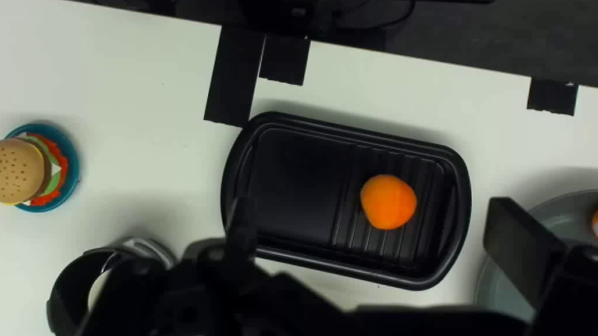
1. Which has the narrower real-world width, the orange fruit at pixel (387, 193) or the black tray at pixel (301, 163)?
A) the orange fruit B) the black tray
A) the orange fruit
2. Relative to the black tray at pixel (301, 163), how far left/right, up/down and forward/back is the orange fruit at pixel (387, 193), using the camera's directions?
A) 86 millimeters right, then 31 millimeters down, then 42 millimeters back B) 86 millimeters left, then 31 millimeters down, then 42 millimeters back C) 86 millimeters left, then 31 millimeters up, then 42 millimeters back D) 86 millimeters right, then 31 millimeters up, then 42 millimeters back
A) 86 millimeters right, then 31 millimeters down, then 42 millimeters back
